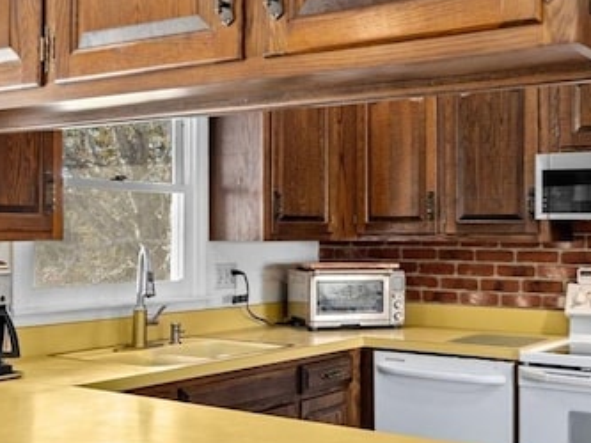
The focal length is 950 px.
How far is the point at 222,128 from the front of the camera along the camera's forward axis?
13.1ft

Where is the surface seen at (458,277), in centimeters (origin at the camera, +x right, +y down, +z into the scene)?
(75, 26, 441)

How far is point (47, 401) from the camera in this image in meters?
2.40

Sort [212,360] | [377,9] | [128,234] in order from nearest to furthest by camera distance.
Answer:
[377,9], [212,360], [128,234]

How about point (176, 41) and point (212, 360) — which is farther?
point (212, 360)

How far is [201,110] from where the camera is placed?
1.99 metres

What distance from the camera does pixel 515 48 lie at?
4.58 feet

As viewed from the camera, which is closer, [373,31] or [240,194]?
[373,31]

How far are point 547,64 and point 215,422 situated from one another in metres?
1.09

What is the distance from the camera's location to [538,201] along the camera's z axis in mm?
3805

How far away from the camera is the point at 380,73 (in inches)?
63.8

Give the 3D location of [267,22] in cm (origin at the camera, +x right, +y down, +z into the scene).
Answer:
(-5, -35, 164)

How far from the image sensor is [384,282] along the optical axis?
4.23 meters

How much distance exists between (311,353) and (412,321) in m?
1.08

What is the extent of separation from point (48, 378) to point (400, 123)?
2009mm

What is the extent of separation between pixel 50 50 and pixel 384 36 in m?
0.76

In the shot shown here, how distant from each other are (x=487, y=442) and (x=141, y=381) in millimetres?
1489

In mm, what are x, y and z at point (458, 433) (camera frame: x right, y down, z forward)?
(628, 818, 3682)

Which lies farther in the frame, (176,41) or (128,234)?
(128,234)

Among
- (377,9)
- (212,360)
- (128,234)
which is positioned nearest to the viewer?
(377,9)

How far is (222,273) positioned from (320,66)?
8.33 feet

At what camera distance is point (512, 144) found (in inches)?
153

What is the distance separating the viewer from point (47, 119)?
2.24 metres
